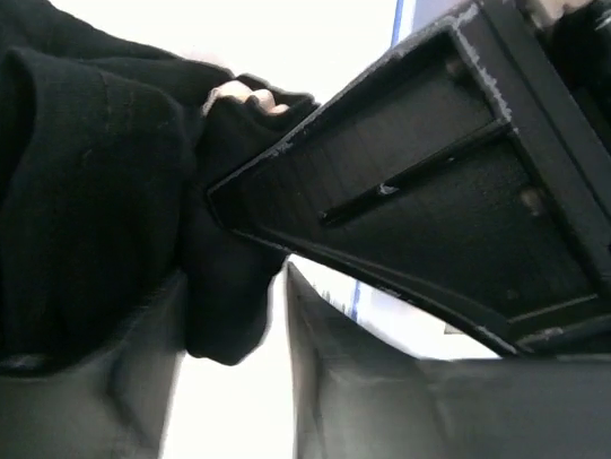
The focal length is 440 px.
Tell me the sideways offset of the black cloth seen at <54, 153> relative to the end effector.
Left: 3.8 centimeters.
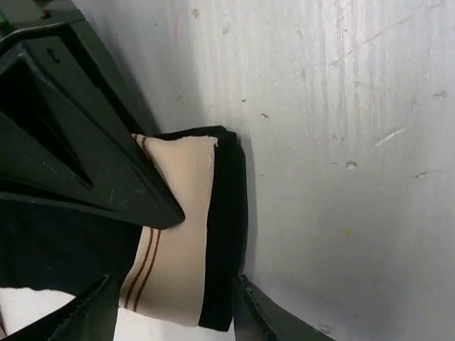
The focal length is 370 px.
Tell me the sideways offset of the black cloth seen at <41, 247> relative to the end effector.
Left: 8.1 centimeters.
